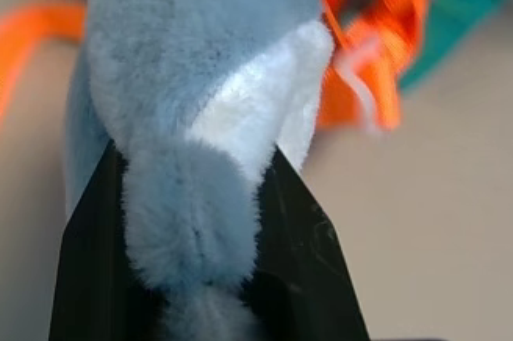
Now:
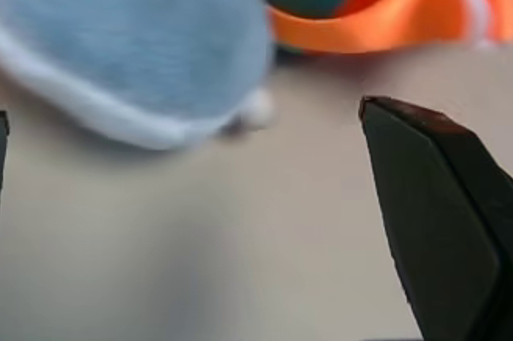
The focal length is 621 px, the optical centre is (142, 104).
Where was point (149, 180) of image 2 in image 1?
hidden
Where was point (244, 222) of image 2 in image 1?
hidden
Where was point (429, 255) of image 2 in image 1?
on the gripper
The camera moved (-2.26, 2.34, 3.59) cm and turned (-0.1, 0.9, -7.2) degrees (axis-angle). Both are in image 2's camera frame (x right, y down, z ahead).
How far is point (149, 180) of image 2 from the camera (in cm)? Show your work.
Match in image 1: hidden, so can't triangulate
Depth: about 20.0 cm
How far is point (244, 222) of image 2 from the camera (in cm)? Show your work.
Match in image 1: hidden, so can't triangulate
Depth: about 19.9 cm
